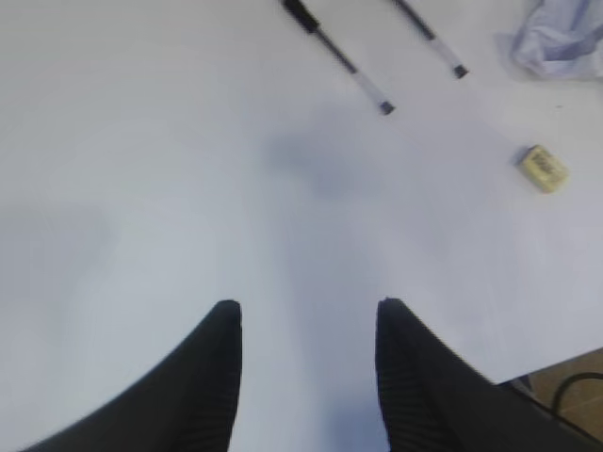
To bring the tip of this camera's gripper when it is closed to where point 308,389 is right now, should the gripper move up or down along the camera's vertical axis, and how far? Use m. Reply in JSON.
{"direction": "down", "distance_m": 0.089}

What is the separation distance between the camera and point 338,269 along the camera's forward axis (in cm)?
32.9

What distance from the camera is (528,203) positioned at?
1.176 feet

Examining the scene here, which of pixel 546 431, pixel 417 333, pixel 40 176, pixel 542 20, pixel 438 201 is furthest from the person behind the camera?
pixel 542 20

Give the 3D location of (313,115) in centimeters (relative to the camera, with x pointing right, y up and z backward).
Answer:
(0.9, 7.0, -34.1)

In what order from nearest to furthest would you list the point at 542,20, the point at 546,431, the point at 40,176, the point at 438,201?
the point at 546,431 < the point at 40,176 < the point at 438,201 < the point at 542,20

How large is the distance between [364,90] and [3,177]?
0.254 metres

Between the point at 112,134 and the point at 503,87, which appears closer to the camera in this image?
the point at 112,134

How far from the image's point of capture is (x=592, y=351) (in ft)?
1.155

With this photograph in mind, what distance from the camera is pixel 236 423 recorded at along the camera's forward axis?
30.5cm

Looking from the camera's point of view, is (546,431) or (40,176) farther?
(40,176)

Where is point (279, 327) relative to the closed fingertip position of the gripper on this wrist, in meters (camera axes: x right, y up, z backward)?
(-0.017, -0.048, -0.197)

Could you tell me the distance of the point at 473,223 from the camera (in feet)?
1.147

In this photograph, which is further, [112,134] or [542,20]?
[542,20]

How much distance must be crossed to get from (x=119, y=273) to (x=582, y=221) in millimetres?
345

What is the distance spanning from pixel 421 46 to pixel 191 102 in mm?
182

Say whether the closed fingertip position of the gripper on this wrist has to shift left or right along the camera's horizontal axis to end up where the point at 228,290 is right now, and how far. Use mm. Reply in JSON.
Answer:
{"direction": "left", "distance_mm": 52}

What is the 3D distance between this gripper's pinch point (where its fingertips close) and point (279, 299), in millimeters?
202

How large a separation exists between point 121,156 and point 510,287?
294 mm

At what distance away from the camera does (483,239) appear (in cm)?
34.9

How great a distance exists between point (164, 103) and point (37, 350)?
0.180 m

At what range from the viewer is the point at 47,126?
0.311 m

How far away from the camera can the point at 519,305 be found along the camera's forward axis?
34.6cm

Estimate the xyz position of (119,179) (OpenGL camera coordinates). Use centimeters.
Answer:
(-12.3, 2.1, -31.4)

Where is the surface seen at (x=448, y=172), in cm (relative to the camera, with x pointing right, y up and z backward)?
(11.1, 2.9, -35.2)

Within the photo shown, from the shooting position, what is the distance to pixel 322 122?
342 millimetres

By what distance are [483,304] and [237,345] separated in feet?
0.909
